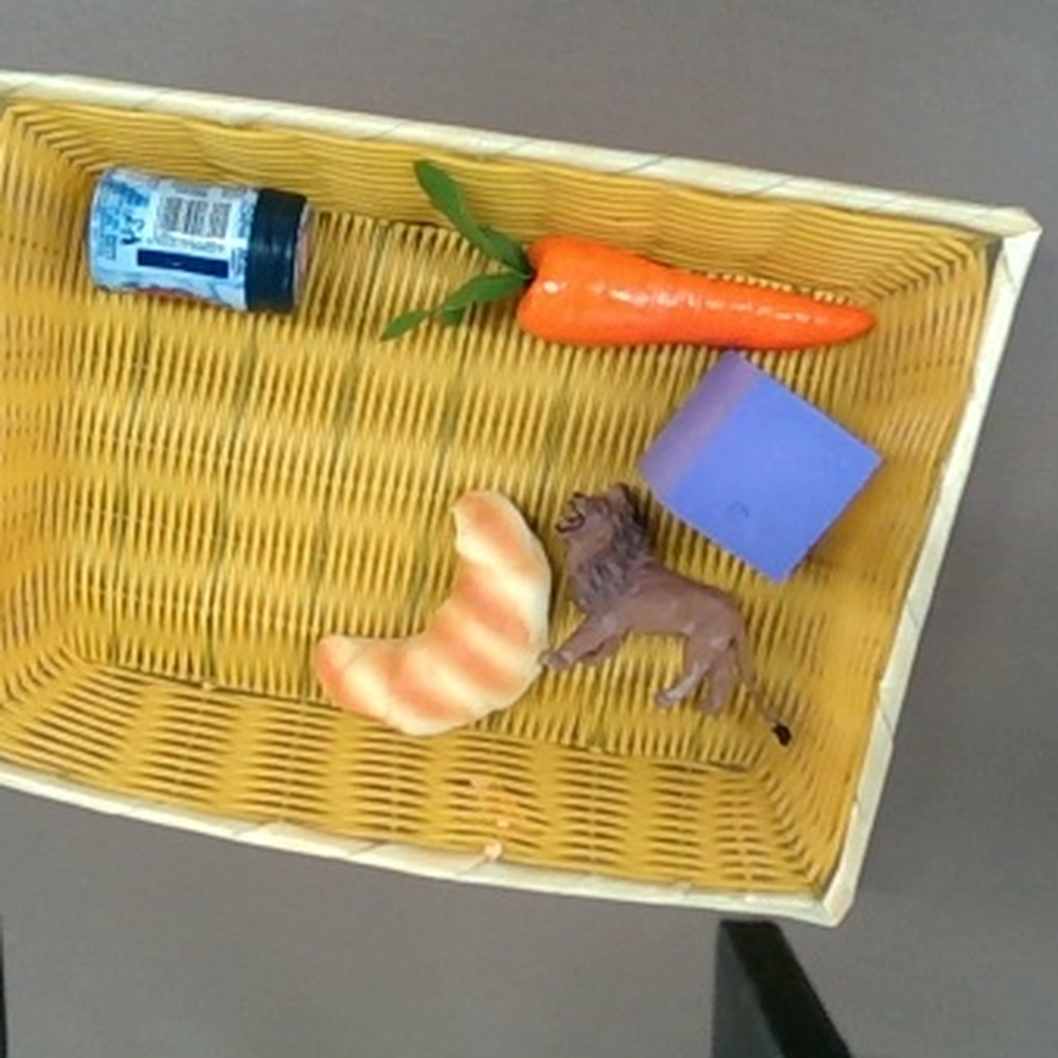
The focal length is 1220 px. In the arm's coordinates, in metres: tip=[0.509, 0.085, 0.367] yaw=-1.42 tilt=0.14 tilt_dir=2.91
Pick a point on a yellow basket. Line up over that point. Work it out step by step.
Yellow basket: at (23, 658)
Where the gripper would land: (461, 441)
Gap right in the picture ≈ -0.193 m
Gap up in the picture ≈ -0.093 m
Picture right, in the arm's axes = (cos(yaw), sin(yaw)) = (cos(-1.42), sin(-1.42)) = (0.150, -0.989)
Picture up, in the arm's axes = (-sin(yaw), cos(yaw)) = (0.989, 0.150)
Move = gap right × picture right + gap up × picture up = -0.193 × (0.150, -0.989) + (-0.093) × (0.989, 0.150) = (-0.121, 0.177) m
Goal = tip + move = (0.509, 0.085) + (-0.121, 0.177) = (0.388, 0.262) m
Length of the move = √((-0.121)² + 0.177²) = 0.214 m
Lined up before the move (within 0.02 m)? 0.214 ≥ 0.02, so no
